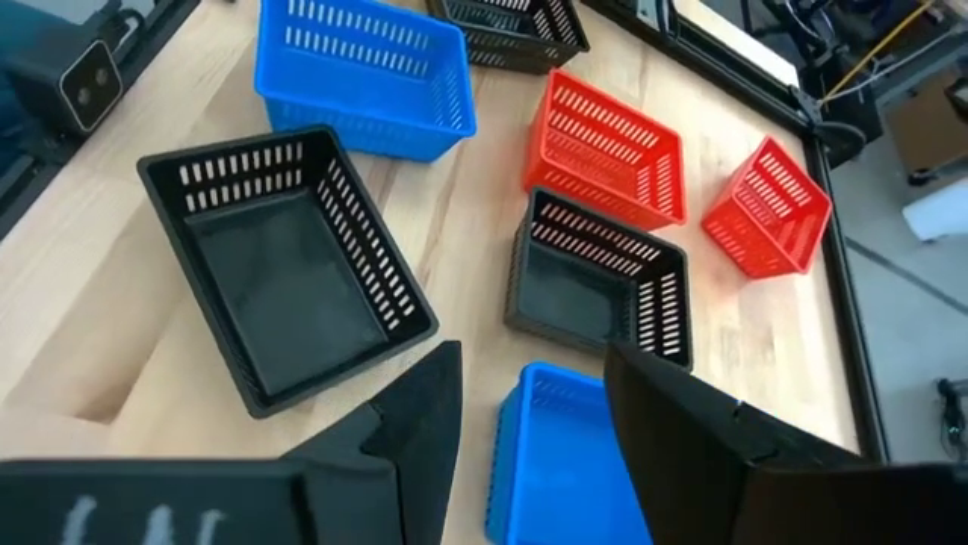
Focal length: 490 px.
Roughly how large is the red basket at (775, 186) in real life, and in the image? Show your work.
Real size ≈ 11.7 cm
Edge pixels: (731, 177), (811, 260)
Apparent size = √((811 - 731)² + (260 - 177)²) = 115 px
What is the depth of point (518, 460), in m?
0.27
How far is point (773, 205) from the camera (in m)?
0.59
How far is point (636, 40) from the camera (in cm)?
63.1
